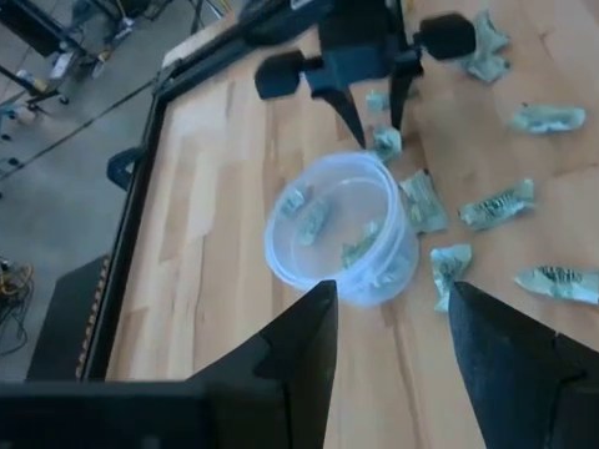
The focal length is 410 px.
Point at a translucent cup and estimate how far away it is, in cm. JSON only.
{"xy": [340, 227], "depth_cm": 38.3}
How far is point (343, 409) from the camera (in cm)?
29.9
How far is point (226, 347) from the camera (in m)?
0.381
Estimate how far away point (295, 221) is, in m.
0.318
